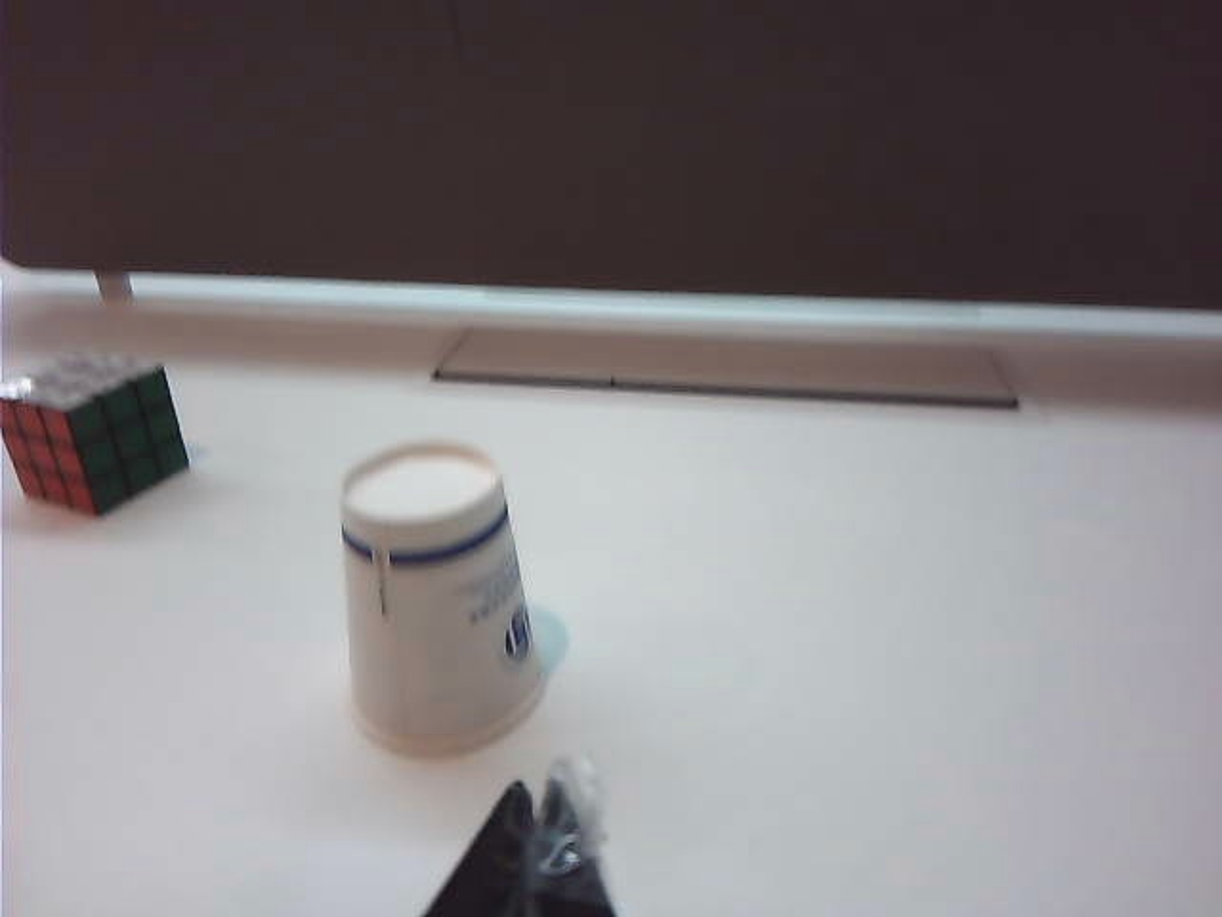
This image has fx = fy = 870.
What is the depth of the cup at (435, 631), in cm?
30.4
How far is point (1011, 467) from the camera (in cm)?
46.8
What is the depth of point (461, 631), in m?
0.289
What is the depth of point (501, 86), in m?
0.598
